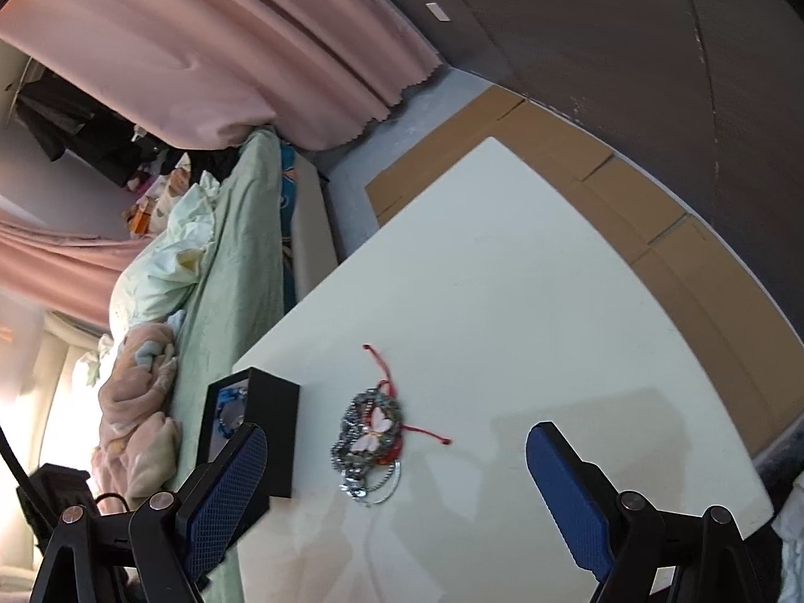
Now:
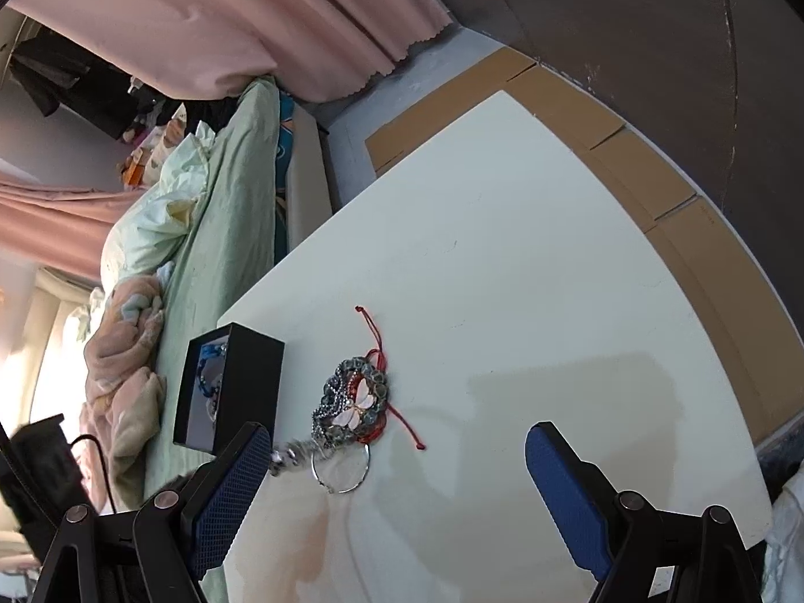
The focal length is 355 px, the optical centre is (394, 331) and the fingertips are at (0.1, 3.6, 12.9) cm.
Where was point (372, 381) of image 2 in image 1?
[386, 406]
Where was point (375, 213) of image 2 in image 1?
[381, 260]
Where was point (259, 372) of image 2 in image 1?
[277, 413]
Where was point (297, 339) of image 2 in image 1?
[312, 381]
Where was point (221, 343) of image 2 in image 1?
[240, 387]
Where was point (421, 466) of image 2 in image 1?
[438, 487]
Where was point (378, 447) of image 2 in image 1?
[397, 470]
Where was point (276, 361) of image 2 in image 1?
[293, 402]
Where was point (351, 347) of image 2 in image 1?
[363, 384]
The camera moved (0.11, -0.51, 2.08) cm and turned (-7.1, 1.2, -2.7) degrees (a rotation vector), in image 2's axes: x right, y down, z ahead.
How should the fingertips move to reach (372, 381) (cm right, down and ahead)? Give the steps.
Same point in image 1: (386, 406)
Lens distortion: too large to triangulate
Depth by eye ≈ 23.3 cm
Right of the camera = (x − centre x) × depth ÷ focal length = (372 − 394) × 23.3 ÷ 355 = -1.4 cm
Down from the camera = (y − centre y) × depth ÷ focal length = (381 − 331) × 23.3 ÷ 355 = 3.3 cm
Offset = (right, down, depth) − fingertips = (-1.4, 3.3, 23.3) − (0.1, 3.6, 12.9) = (-1.5, -0.3, 10.4) cm
Between the fingers? no
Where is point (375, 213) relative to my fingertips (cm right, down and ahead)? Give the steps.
Same point in image 1: (381, 260)
Lens distortion: small
Corrected for the turn = (381, 260) rotated by (7.1, -1.2, 2.7) degrees = (378, 212)
Disparity in x = 378 − 375 = 3 px, too small to triangulate
Depth by eye ≈ 30.0 cm
Right of the camera ≈ -1.7 cm
Down from the camera ≈ -10.4 cm
Offset = (right, down, depth) − fingertips = (-1.7, -10.4, 30.0) − (0.1, 3.6, 12.9) = (-1.8, -14.0, 17.1) cm
Between the fingers? no
